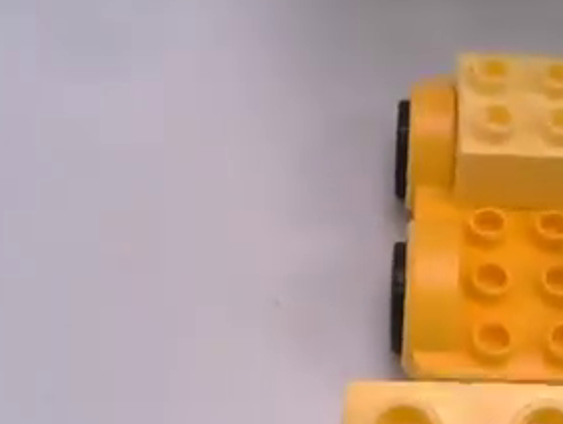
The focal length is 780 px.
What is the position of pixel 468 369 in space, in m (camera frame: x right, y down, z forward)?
(0.040, 0.034, 0.161)

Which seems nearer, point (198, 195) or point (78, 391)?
point (78, 391)

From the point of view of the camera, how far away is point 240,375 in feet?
0.619

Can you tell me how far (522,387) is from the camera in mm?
88

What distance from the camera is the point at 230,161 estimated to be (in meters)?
0.232

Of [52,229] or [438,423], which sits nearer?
[438,423]

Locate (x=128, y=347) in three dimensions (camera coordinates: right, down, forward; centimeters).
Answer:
(-3.6, 3.3, 19.7)

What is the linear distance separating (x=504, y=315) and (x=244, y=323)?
0.066 meters

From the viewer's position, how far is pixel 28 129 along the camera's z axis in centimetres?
24.7

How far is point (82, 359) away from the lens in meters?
0.196

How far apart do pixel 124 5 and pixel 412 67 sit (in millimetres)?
100

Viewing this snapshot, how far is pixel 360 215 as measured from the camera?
8.51 inches

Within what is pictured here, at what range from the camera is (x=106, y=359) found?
196 millimetres

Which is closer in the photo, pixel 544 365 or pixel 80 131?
pixel 544 365

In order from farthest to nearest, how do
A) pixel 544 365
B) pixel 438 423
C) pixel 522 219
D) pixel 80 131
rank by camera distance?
pixel 80 131
pixel 522 219
pixel 544 365
pixel 438 423

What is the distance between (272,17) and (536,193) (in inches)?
4.99

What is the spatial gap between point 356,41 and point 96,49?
8.2 cm

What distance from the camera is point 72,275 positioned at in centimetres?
21.2

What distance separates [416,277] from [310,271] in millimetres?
46

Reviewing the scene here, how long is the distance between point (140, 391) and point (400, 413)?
11.2 cm

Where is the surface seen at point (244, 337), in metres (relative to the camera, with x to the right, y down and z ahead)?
(-0.009, 0.031, 0.195)

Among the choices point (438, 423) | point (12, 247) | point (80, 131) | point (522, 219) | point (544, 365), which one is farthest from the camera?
point (80, 131)

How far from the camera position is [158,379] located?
0.190m
